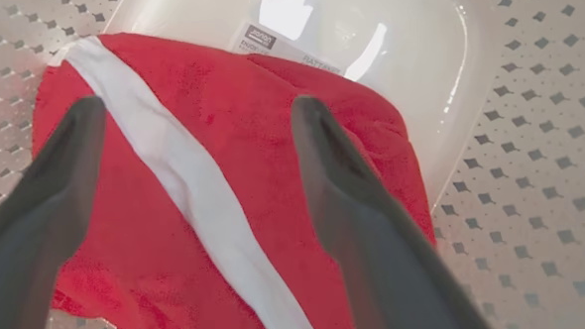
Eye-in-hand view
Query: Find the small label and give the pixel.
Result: (266, 39)
